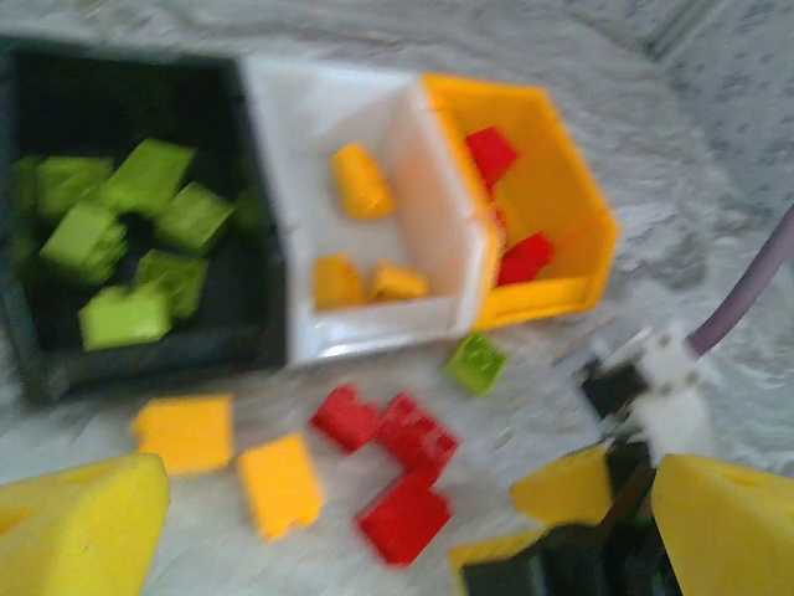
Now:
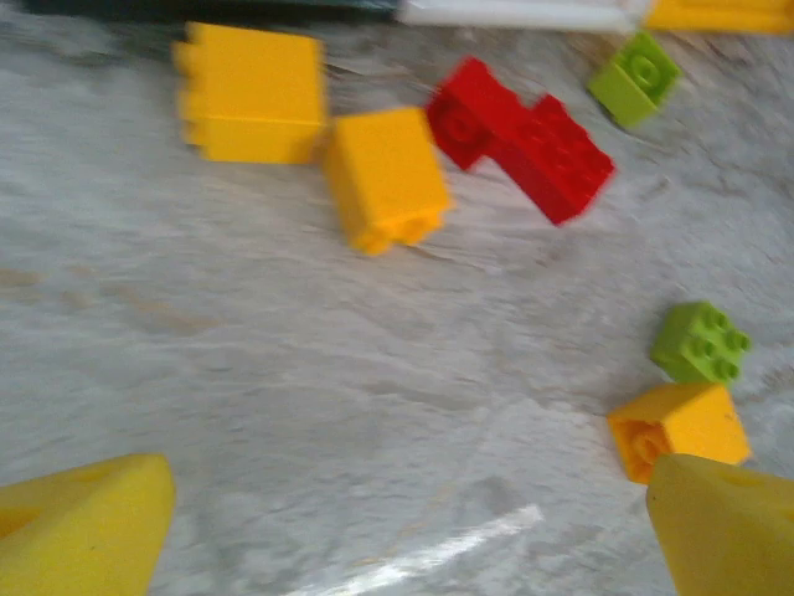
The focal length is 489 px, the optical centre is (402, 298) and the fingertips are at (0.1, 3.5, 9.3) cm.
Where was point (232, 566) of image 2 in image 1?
out of view
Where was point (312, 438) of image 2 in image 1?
out of view
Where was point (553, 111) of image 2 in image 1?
[406, 409]
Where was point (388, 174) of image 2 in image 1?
[276, 490]
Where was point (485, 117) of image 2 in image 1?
[349, 431]
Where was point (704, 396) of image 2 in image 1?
out of view
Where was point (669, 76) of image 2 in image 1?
[499, 358]
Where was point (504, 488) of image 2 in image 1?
out of view
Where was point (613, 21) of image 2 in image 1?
[447, 336]
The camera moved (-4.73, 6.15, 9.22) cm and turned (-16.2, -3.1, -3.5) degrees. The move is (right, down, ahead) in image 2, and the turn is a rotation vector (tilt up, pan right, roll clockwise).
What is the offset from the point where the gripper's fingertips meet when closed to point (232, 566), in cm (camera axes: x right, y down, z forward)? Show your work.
Match in image 1: out of view, so can't triangulate
Depth by eye ≈ 15.5 cm
Right of the camera ≈ -5.5 cm
Down from the camera ≈ 8.6 cm
Offset = (right, down, depth) - fingertips = (-5.5, 8.6, 15.5) - (0.1, 3.5, 9.3) = (-5.6, 5.1, 6.2) cm
Would the fingertips close on that exact spot? no
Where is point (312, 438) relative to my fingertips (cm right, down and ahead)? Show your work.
Match in image 1: out of view, so can't triangulate
Depth by eye ≈ 17.1 cm
Right of the camera = (x - centre x) × depth / focal length = (312 - 402) × 17.1 / 489 = -3.1 cm
Down from the camera = (y - centre y) × depth / focal length = (438 - 298) × 17.1 / 489 = 4.9 cm
Offset = (right, down, depth) - fingertips = (-3.1, 4.9, 17.1) - (0.1, 3.5, 9.3) = (-3.2, 1.4, 7.8) cm
Would the fingertips close on that exact spot? no
